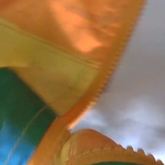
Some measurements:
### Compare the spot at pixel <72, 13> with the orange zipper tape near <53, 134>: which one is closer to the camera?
orange zipper tape near <53, 134>

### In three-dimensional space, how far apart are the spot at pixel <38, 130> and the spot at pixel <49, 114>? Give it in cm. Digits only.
1

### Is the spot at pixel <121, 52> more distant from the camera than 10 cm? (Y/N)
Y

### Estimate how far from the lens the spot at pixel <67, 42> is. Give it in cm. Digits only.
19

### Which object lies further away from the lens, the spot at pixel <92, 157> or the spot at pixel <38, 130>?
spot at pixel <38, 130>

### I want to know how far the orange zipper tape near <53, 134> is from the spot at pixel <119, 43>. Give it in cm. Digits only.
8

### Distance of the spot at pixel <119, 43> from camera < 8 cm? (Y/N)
N

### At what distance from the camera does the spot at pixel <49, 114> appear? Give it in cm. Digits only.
13

